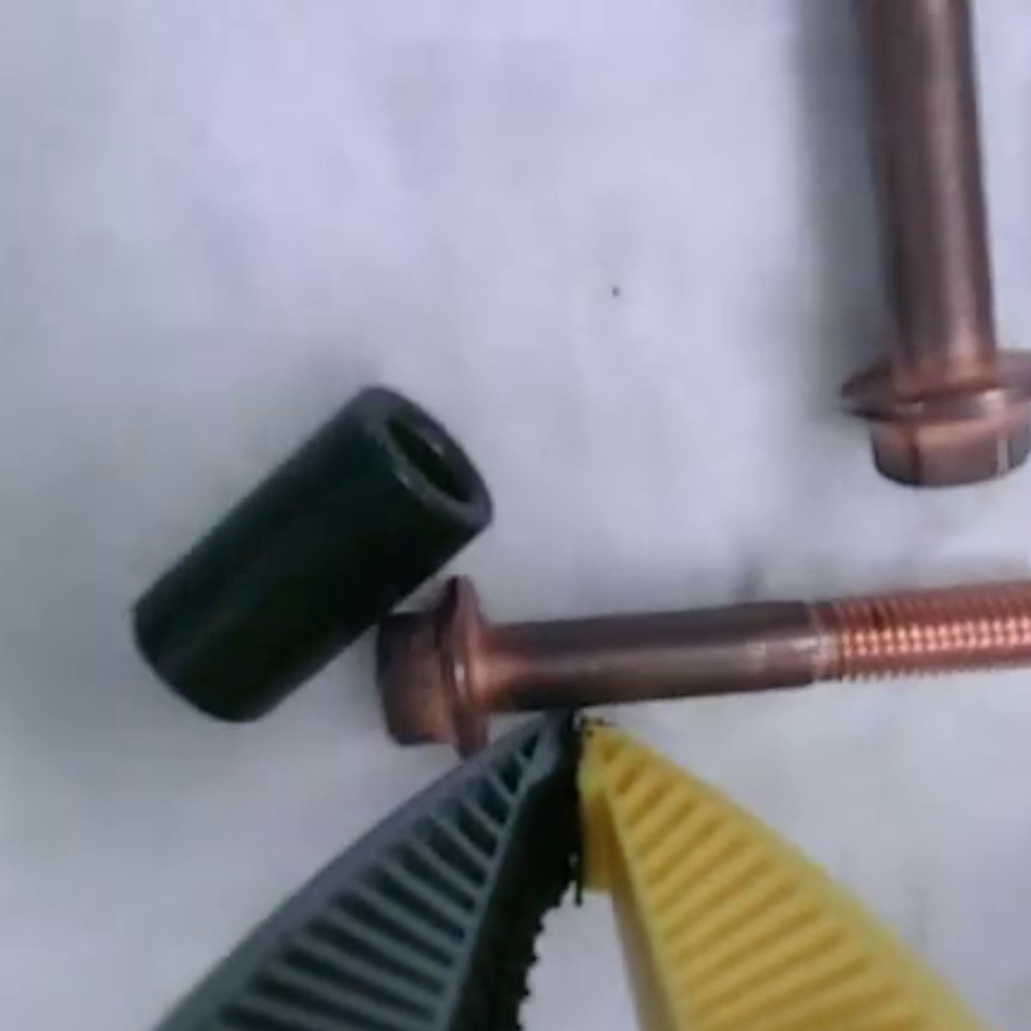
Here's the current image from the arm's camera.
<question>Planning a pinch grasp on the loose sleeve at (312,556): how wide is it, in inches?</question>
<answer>0.7</answer>
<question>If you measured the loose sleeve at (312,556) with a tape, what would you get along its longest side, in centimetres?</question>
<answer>3.8</answer>
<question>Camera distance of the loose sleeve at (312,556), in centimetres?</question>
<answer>10.6</answer>
